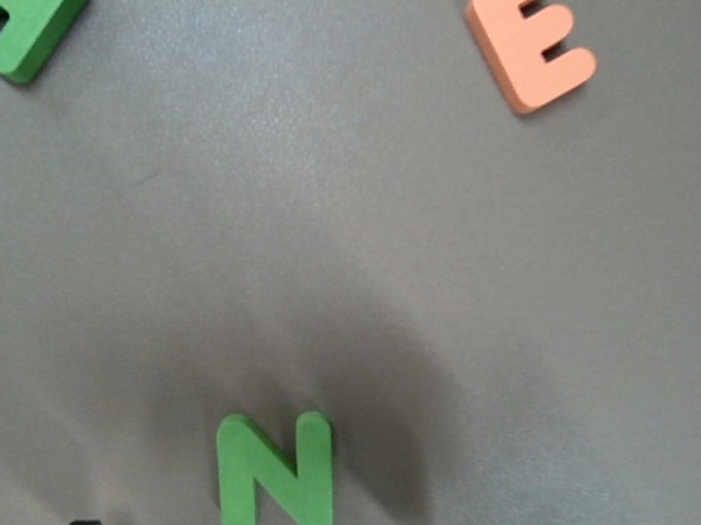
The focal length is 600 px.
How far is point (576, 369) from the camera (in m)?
0.160
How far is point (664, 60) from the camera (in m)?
0.150
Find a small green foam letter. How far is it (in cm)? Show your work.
Location: (249, 460)
Endpoints: (219, 477), (330, 472)
Span in the image = sqrt((330 - 219)^2 + (477 - 472)^2) = 111 px
Real span ≈ 2.9 cm
Distance = focal length * real span / span in the image = 600 * 2.9 / 111 = 15.7 cm
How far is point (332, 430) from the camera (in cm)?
16.2
